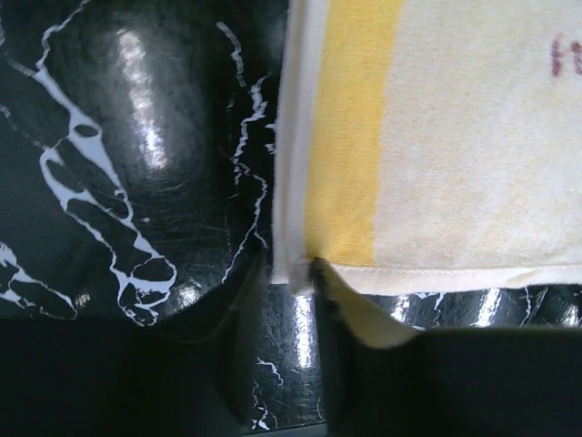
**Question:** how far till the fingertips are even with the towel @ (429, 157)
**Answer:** 2.2 centimetres

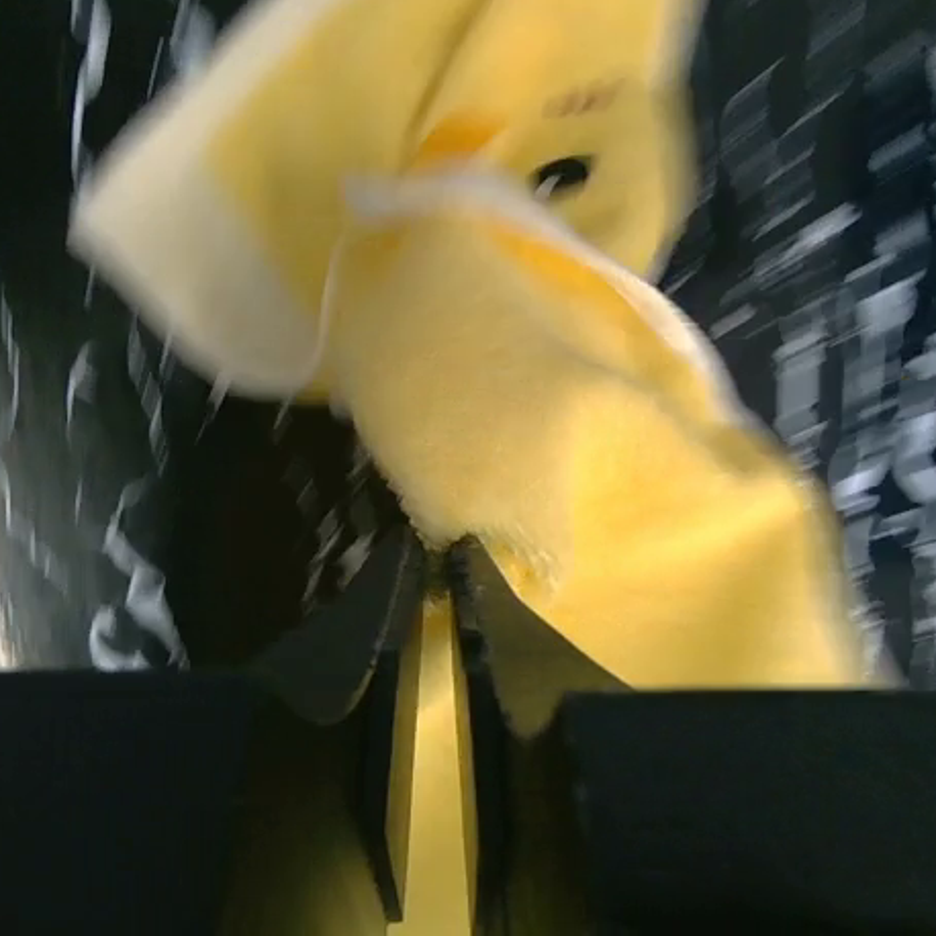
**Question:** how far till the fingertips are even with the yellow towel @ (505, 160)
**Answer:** 14.4 centimetres

